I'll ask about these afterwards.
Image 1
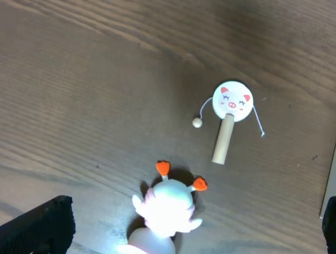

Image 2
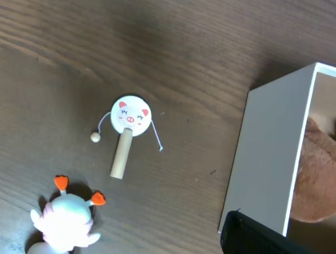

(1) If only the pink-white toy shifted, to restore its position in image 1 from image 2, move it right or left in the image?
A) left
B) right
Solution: B
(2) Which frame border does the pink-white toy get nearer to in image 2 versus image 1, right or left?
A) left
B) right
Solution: A
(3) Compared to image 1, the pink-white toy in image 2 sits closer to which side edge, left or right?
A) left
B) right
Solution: A
